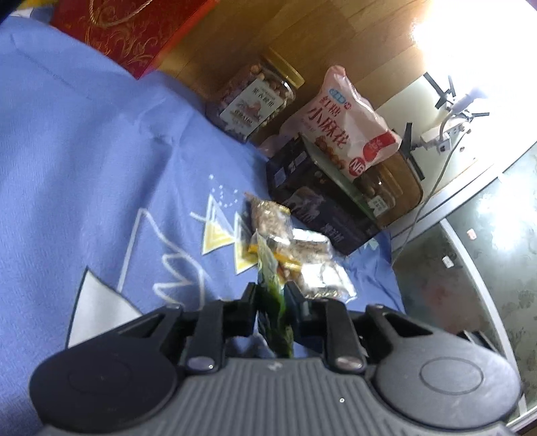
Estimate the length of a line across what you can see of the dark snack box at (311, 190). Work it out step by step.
Physical span ≈ 22.5 cm
Edges: (276, 154), (363, 243)
Apparent span = √((363 - 276)² + (243 - 154)²) = 124 px
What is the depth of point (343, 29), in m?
0.347
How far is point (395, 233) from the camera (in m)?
0.783
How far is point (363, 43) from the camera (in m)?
0.369
